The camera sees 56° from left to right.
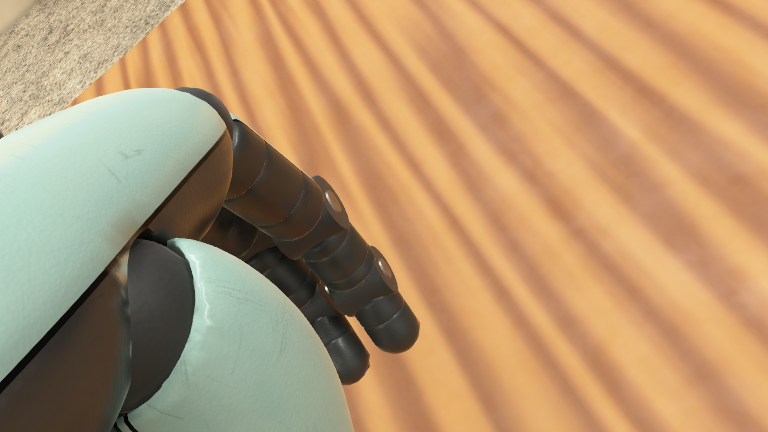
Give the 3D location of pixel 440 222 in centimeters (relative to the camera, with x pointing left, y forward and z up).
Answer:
(-3.3, 41.7, -0.4)

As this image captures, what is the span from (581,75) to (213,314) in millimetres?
369

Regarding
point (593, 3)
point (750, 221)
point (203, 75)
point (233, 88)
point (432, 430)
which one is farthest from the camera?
point (203, 75)

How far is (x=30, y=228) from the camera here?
0.075m

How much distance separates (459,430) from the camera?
34.5cm

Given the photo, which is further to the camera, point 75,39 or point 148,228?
point 75,39

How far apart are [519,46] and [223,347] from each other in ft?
1.324

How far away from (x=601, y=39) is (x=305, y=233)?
0.313 m

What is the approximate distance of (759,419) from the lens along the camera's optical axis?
280mm

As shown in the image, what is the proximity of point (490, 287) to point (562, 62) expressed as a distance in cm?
15.0

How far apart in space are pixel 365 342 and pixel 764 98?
0.240m

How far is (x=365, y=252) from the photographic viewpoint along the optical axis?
0.600ft

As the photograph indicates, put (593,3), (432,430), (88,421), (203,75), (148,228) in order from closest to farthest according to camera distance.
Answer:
1. (88,421)
2. (148,228)
3. (432,430)
4. (593,3)
5. (203,75)

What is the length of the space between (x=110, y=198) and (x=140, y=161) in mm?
12

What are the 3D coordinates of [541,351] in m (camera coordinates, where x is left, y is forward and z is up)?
(-0.075, 0.343, -0.065)

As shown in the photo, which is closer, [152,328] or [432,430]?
[152,328]

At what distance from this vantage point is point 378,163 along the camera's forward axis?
0.471 m

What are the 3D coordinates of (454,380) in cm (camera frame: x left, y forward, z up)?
(-3.5, 36.0, -8.3)

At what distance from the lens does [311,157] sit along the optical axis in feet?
1.678

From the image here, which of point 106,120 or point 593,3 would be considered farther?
point 593,3

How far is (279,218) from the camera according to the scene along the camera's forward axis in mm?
161

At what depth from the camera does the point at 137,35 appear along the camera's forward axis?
2.907 m

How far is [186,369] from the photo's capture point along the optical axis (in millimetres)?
86
